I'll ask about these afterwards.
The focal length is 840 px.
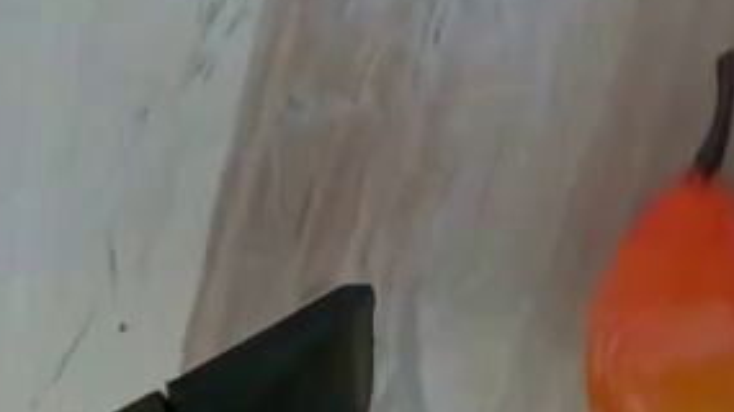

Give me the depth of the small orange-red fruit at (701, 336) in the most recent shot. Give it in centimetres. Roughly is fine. about 8 cm
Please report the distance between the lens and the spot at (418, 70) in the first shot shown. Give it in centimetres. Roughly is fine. about 11 cm
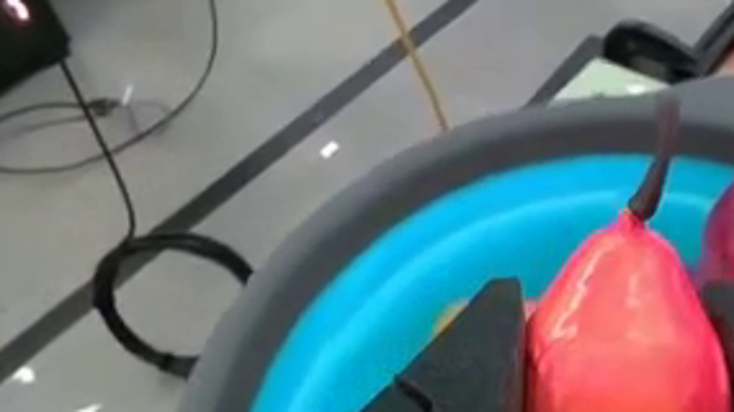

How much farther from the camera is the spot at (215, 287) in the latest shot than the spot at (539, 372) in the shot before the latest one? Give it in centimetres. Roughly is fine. 159 cm
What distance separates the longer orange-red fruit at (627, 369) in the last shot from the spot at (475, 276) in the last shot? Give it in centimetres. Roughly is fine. about 17 cm
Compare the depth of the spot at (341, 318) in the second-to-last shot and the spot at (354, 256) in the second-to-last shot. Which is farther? the spot at (354, 256) in the second-to-last shot
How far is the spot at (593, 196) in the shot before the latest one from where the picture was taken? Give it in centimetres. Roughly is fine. about 11 cm
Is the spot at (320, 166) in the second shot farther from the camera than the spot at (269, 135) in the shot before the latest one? yes
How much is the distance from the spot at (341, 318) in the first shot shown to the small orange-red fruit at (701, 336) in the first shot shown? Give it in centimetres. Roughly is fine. about 4 cm
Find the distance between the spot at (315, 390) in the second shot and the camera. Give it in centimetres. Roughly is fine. about 24 cm
